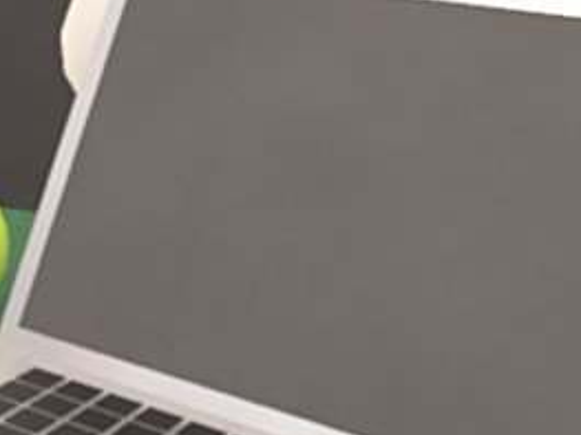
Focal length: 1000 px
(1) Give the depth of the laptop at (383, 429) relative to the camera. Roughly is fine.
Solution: approximately 40 cm
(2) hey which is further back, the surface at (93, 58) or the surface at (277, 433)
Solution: the surface at (93, 58)
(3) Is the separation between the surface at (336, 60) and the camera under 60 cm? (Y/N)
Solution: Y
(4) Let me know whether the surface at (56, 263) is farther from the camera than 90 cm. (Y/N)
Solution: N
